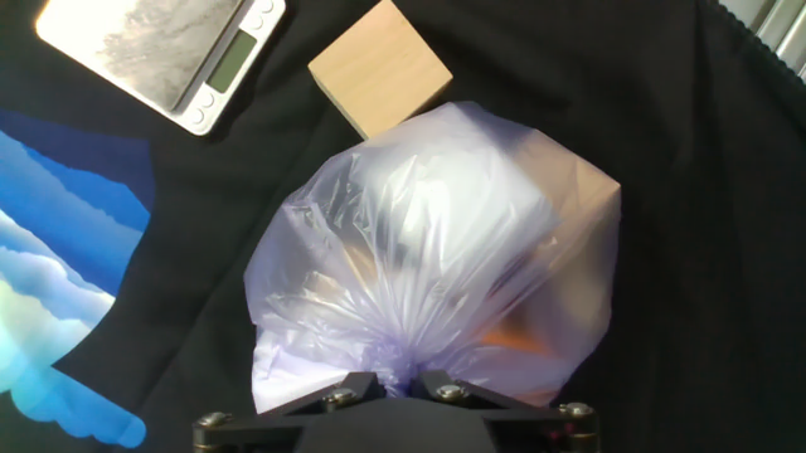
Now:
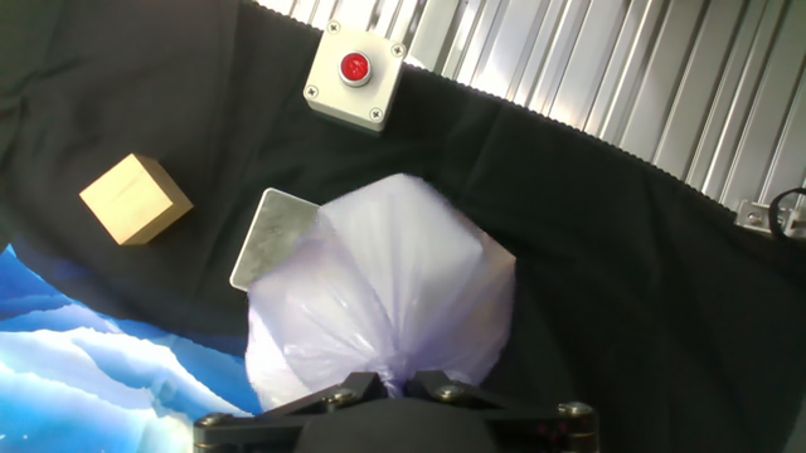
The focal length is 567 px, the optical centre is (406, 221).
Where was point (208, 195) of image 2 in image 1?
out of view
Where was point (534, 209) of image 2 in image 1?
[523, 23]
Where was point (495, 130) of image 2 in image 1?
out of view
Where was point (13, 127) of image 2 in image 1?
out of view
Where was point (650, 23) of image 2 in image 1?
out of view
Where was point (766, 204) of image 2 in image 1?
out of view
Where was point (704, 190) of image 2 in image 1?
[779, 52]
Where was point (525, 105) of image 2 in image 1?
out of view
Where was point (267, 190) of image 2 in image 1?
out of view
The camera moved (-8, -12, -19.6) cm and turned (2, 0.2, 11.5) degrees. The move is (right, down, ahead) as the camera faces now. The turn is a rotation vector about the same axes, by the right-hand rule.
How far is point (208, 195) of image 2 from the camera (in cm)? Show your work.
In image 1: out of view, so can't triangulate
Depth ≈ 57.0 cm
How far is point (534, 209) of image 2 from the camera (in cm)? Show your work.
In image 1: (523, 23)
Lens distortion: small
With the camera's turn undone = (523, 23) rotated by (-2, -0.2, -11.5) degrees = (480, 26)
Shift in y = 26 - 209 = -183 px
Pixels from centre = 26 - 221 = -195 px
Depth = (focal length * move down - pixels from centre * move ahead) / shift = (567 * (-12) - (-195) * (-19.6)) / (-183) = (-6804 - 3822) / (-183) = -10626 / (-183) = 58.1 cm
